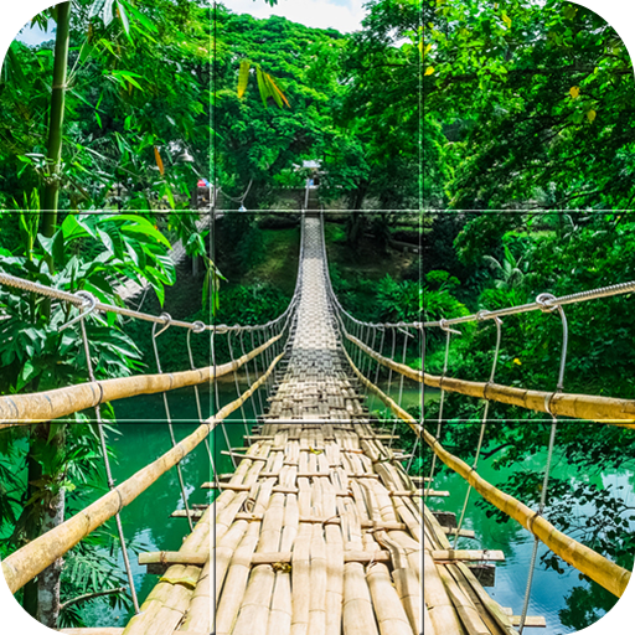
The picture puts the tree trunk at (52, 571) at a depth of 5.02 m.
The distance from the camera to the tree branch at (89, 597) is 4.99 m.
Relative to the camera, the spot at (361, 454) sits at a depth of 5.15 m.
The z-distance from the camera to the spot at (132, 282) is 5.61 m.
